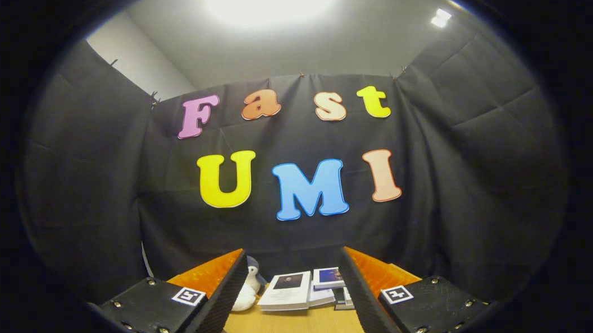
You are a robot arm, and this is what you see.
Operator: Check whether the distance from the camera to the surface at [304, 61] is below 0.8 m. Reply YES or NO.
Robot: NO
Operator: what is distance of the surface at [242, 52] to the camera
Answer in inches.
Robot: 64.7 in or so.
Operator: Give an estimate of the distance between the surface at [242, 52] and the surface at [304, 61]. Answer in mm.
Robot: It's about 720 mm.
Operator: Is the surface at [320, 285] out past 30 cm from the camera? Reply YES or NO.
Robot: YES
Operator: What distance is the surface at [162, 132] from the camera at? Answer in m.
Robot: Depth: 0.974 m.
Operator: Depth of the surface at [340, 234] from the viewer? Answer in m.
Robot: The surface at [340, 234] sits about 0.816 m away.
